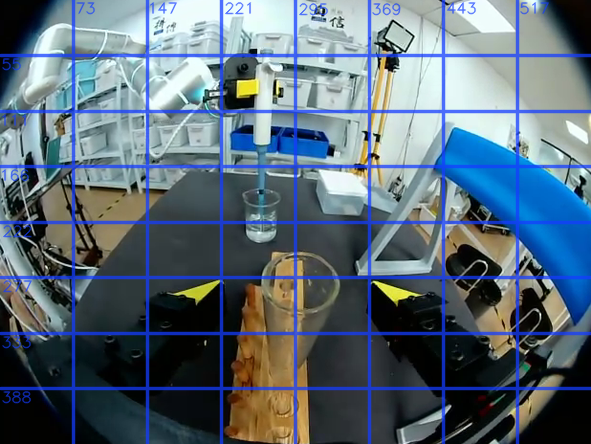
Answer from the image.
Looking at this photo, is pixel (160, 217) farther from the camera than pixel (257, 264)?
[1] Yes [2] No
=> 1
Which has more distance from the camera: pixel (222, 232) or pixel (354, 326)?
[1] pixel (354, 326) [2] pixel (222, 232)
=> 2
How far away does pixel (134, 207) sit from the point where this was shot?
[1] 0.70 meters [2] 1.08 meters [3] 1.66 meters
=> 3
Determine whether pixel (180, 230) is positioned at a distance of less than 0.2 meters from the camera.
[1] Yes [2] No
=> 2
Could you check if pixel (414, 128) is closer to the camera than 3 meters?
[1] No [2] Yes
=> 2
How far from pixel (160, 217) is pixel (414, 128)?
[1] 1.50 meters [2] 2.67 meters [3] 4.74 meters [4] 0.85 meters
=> 2
